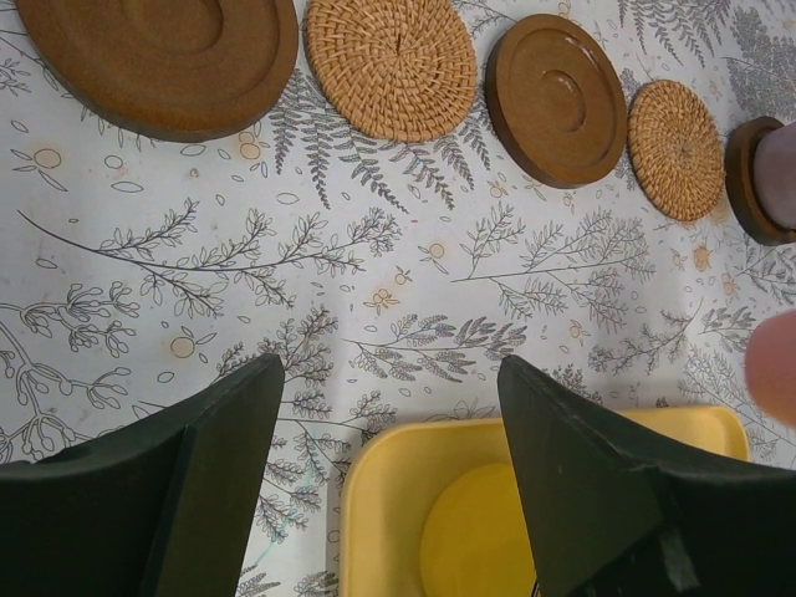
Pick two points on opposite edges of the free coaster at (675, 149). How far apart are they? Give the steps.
Actual span ≈ 10.7 cm
Edges: (668, 80), (683, 221)
Span in the image = √((683 − 668)² + (221 − 80)²) = 142 px
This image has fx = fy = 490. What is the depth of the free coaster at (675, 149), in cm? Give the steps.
Distance = focal length × actual span / span in the image = 490 × 10.7 / 142 = 36.9 cm
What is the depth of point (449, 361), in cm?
25.8
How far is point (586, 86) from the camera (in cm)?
31.1
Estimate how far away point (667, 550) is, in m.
0.06
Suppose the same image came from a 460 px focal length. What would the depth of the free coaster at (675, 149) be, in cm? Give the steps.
Distance = focal length × actual span / span in the image = 460 × 10.7 / 142 = 34.7 cm
